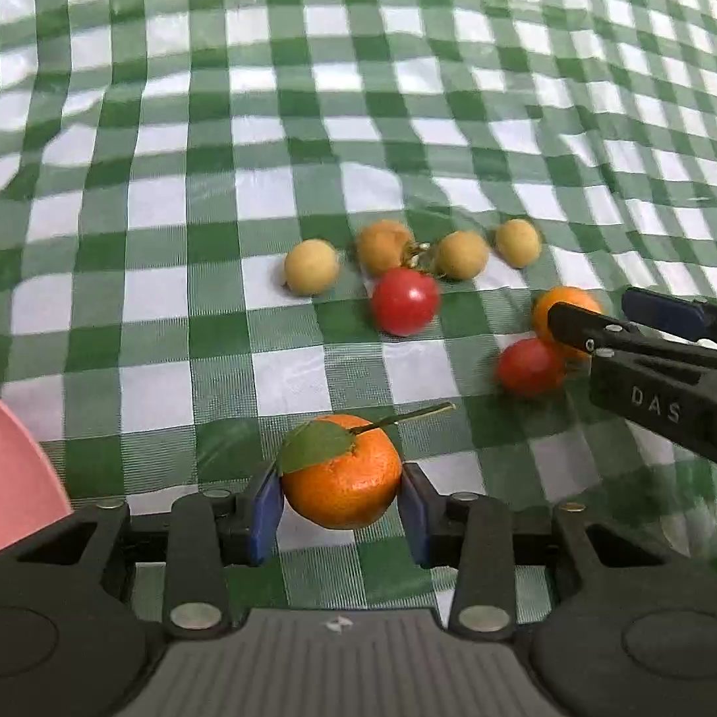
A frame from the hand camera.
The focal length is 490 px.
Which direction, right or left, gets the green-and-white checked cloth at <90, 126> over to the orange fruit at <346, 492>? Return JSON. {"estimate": "right"}
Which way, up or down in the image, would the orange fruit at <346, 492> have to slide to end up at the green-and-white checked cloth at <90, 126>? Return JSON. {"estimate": "up"}
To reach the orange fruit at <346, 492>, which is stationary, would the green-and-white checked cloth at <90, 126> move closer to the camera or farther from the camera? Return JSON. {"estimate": "closer"}
